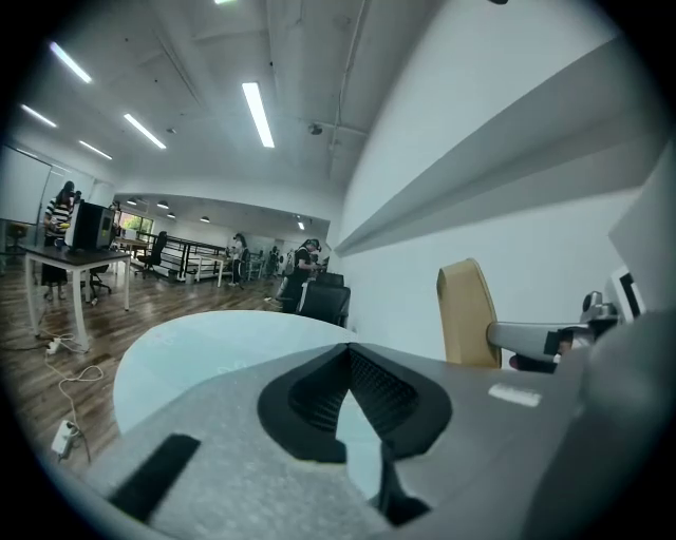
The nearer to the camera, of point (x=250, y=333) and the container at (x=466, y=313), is the container at (x=466, y=313).
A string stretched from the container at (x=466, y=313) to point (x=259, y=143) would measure 3.82 m.
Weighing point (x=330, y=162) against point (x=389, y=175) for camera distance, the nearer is point (x=389, y=175).
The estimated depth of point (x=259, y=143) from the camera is 2.46 m.
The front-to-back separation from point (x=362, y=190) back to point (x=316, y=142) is 0.83 m.
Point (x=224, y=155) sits 2.84 m from the camera.
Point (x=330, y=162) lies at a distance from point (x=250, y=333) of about 3.19 m.
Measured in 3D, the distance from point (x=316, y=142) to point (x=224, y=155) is 2.52 m.
